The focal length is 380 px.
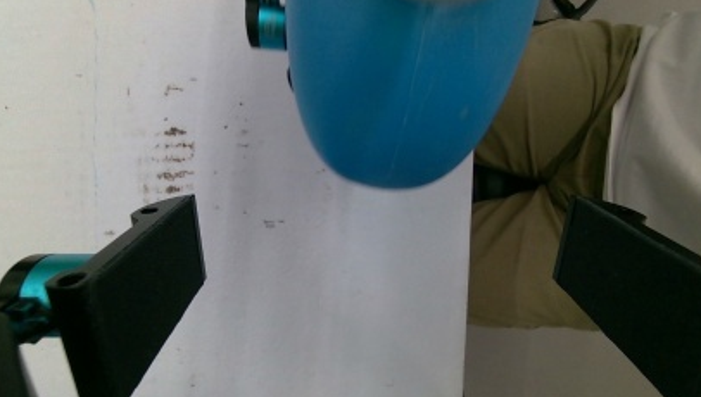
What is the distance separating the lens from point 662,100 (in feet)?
1.166

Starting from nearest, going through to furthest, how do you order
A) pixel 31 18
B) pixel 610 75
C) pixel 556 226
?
pixel 31 18 → pixel 610 75 → pixel 556 226

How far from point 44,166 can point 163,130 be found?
96 mm

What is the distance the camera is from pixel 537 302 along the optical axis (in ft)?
1.355

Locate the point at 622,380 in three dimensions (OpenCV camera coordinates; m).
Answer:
(0.687, 0.461, 0.949)

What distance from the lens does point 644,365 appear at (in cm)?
7.4

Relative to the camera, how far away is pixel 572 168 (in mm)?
429

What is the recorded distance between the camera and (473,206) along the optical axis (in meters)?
0.500

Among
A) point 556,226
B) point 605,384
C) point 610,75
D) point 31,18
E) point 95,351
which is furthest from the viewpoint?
point 605,384

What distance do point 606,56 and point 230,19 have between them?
1.282ft

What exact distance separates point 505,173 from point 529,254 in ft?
0.394

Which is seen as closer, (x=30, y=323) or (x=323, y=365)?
(x=30, y=323)

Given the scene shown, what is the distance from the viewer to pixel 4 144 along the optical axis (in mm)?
282

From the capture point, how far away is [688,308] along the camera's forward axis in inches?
2.58

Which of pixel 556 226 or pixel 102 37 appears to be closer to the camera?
pixel 102 37

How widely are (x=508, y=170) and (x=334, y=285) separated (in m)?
0.303

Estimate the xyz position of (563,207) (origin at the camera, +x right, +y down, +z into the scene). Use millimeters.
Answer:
(254, 11, 448)

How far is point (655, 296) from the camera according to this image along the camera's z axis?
7.1 cm

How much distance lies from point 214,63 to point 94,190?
0.138 metres

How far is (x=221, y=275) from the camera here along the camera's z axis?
0.294 meters

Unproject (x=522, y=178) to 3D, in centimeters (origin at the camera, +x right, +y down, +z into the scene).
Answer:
(22.7, -2.6, 49.7)

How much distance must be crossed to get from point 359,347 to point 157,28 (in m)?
0.298

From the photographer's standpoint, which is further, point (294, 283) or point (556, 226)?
point (556, 226)
